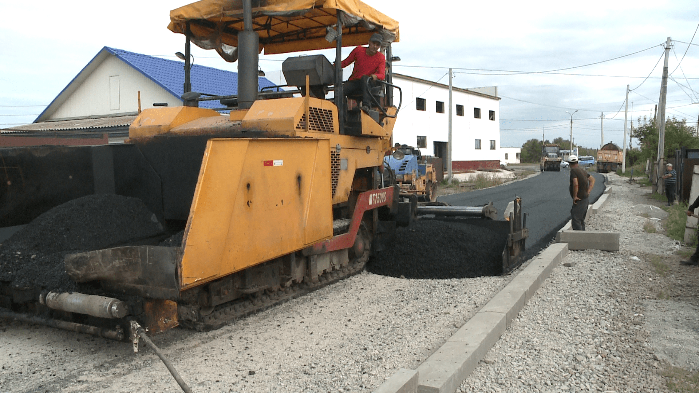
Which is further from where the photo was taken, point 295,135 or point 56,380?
point 295,135

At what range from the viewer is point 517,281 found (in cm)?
535

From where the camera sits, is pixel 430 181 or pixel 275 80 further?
pixel 275 80

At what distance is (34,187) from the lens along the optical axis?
4492 mm

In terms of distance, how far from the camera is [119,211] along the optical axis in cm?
441

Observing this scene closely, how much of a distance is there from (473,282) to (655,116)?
35799 millimetres

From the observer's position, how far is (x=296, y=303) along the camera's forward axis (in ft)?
16.4

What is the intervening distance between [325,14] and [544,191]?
1724 cm

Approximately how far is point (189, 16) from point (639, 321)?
5.55 m

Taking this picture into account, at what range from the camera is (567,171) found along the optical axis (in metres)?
43.2

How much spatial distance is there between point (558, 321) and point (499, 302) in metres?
0.54

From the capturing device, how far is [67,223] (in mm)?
4227

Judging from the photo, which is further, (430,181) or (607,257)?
(430,181)

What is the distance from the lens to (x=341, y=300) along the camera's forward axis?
17.0 ft

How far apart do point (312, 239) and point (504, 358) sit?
6.04 feet

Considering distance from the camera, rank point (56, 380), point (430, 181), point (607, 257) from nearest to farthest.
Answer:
point (56, 380) < point (607, 257) < point (430, 181)

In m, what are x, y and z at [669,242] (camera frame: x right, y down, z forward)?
(5.61, 0.81, 8.73)

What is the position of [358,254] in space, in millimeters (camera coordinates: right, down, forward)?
(108, 704, 6035)

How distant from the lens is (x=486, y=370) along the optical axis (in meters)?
3.44

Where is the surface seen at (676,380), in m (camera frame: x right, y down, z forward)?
(2.21, 1.24, 3.37)

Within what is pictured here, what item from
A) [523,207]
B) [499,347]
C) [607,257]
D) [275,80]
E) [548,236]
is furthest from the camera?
[275,80]

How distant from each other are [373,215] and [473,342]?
9.80ft

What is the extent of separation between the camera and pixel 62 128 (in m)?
22.0
